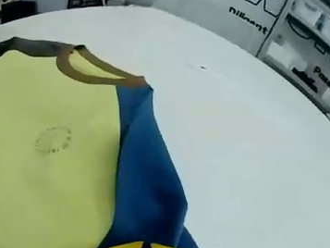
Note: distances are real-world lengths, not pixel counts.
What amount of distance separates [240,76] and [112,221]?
0.44 metres

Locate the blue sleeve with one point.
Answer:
(150, 181)

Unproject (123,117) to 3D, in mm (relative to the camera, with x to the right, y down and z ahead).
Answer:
(-39, -7, 182)

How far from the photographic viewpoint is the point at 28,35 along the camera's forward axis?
0.943ft

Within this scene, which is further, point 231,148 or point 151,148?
point 231,148

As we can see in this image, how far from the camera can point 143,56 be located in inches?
12.65

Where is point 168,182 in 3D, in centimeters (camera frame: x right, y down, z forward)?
(0.3, 4.1, 13.2)

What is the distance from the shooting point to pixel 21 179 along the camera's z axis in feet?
0.35

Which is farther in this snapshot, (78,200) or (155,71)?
(155,71)

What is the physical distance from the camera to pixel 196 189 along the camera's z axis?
0.514ft

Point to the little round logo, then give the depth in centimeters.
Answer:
(53, 140), 13.9 centimeters

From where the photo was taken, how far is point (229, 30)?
92.2cm

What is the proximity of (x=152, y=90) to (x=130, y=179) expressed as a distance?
133mm

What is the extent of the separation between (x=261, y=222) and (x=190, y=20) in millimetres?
1045

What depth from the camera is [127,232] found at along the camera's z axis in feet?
0.35

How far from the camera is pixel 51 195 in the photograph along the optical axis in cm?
10.9

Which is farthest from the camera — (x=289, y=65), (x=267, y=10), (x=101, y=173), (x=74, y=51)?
(x=267, y=10)

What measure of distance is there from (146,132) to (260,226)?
0.14 m

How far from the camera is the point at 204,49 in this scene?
0.51 metres
